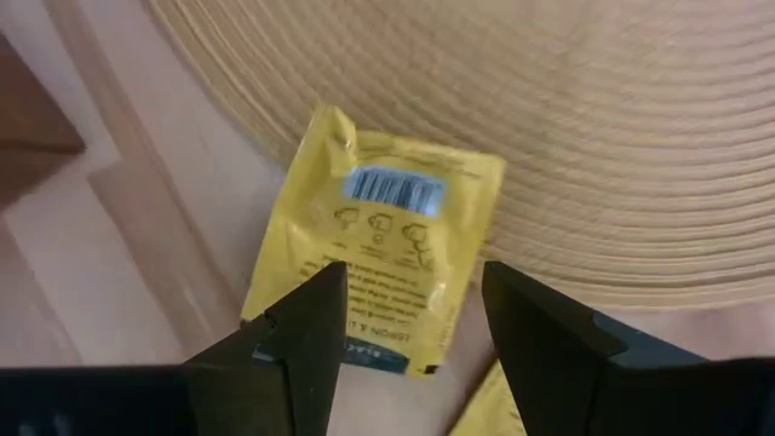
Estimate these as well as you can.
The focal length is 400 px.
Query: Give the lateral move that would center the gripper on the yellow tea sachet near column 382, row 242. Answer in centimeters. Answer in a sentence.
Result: With respect to the gripper tips, the lateral displacement of the yellow tea sachet near column 382, row 242 is 1.1 cm left.
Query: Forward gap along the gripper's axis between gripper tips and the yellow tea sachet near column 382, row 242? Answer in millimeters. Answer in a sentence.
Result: The gripper's remaining advance to be level with the yellow tea sachet near column 382, row 242 is 13 mm.
